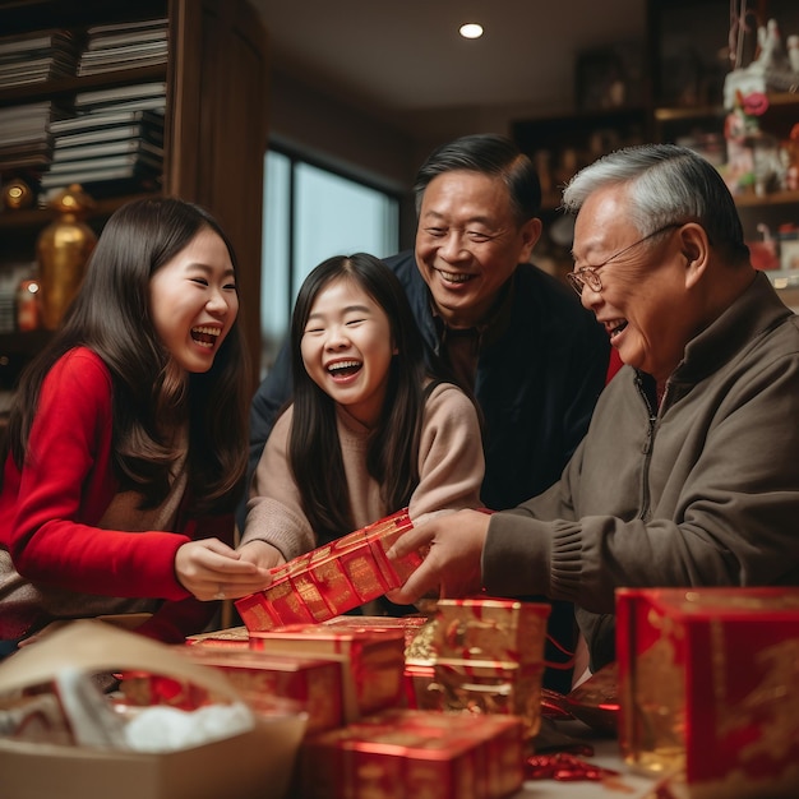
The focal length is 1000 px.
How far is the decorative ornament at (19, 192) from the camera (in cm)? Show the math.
Opposite edges: (17, 178), (17, 210)
Physical span: about 11.7 cm
Apparent span = 210 - 178 = 32 px
Distance = focal length * physical span / apparent span = 1000 * 11.7 / 32 = 365.6 cm
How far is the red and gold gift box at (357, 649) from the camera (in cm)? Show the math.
Opposite edges: (249, 646), (404, 654)
Physical span: about 14.2 cm
Apparent span = sqrt((404 - 249)^2 + (654 - 646)^2) = 155 px
Distance = focal length * physical span / apparent span = 1000 * 14.2 / 155 = 91.6 cm
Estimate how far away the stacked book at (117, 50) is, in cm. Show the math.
Opposite edges: (81, 53), (168, 43)
Physical span: about 30.3 cm
Apparent span = sqrt((168 - 81)^2 + (53 - 43)^2) = 88 px
Distance = focal length * physical span / apparent span = 1000 * 30.3 / 88 = 344.3 cm
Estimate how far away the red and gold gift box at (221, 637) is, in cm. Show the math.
Opposite edges: (187, 639), (249, 639)
Physical span: about 7.4 cm
Apparent span = 249 - 187 = 62 px
Distance = focal length * physical span / apparent span = 1000 * 7.4 / 62 = 119.4 cm
